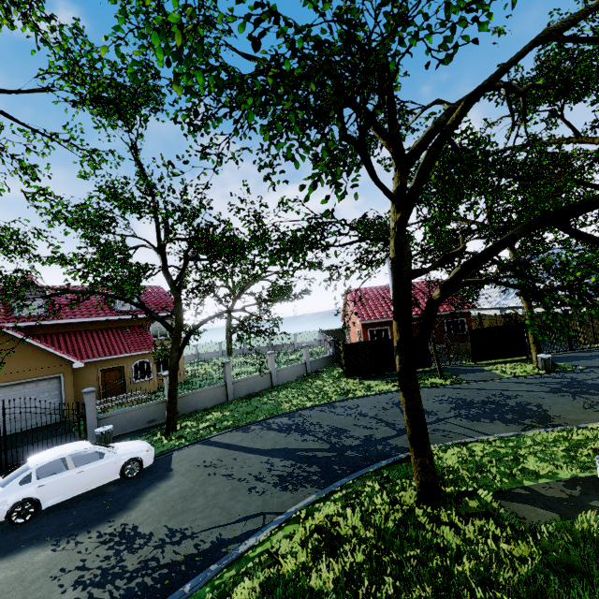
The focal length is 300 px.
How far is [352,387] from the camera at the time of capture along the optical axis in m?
18.7

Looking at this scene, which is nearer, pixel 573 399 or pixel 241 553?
pixel 241 553

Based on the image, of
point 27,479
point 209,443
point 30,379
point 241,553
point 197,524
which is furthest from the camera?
point 30,379

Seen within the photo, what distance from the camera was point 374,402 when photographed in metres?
15.5

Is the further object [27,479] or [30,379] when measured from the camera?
[30,379]

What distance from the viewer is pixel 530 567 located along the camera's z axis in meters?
5.02

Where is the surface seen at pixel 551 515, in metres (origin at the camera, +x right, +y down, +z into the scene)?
(5.33, 4.56, 6.33)

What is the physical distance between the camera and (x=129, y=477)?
10.2m

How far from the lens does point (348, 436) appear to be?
11.6 m

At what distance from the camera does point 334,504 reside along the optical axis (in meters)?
7.44

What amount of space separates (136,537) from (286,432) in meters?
6.52

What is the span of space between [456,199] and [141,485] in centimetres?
1326

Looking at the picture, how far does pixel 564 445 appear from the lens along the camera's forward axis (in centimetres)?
904

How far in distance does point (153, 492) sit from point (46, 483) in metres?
2.98

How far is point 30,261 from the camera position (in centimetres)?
1370

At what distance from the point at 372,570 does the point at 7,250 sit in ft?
56.9

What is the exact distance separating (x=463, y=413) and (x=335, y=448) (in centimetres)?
603

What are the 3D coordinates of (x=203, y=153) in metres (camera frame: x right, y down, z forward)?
(-2.28, -3.46, 7.12)

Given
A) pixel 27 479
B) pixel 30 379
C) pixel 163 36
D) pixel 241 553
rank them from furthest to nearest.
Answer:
pixel 30 379, pixel 27 479, pixel 241 553, pixel 163 36

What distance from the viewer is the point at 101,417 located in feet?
46.7

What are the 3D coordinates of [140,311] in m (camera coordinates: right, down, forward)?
(-13.42, 0.99, 25.33)

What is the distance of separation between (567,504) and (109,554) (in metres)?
10.2

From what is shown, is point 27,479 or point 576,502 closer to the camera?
point 576,502
